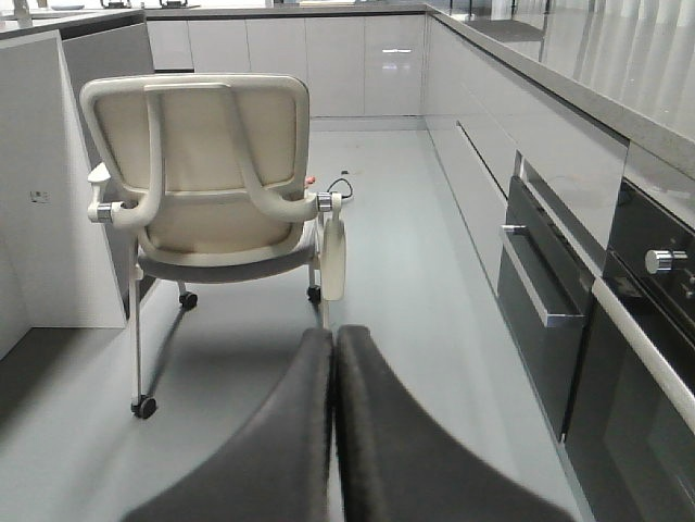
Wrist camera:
For point (482, 273) versus the cream plastic wheeled chair located at (216, 184), the deeper object is point (482, 273).
Seen from the camera, point (442, 323) lies at a depth of 1.71m.
Point (428, 251) sits 2.17m from the camera.
From the viewpoint of this photo, point (138, 101) is 0.98m away.
The camera's distance to point (53, 266) comes out to 1.64m.
Point (274, 449) sits 0.07m from the camera.
From the viewpoint of this photo, point (342, 173) is 3.09m away.
Going straight from point (138, 101) to the cream plastic wheeled chair located at (216, 184) covers 0.21m.
